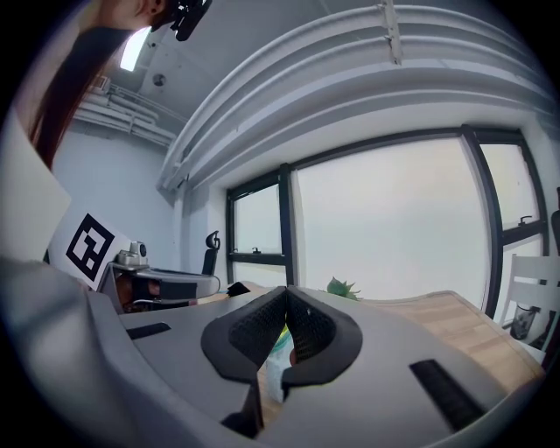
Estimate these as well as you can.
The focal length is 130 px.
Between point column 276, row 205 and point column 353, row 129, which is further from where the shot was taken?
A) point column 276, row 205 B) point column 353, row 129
A
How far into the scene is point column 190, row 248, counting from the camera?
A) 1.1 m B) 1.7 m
B
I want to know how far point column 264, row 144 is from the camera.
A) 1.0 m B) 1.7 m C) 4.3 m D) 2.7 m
A
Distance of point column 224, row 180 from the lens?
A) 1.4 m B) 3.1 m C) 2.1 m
A
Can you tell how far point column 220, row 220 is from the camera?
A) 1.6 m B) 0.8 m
A
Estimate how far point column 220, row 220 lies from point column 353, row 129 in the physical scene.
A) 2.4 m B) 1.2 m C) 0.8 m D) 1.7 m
D
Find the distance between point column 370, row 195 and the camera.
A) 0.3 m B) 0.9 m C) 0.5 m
B
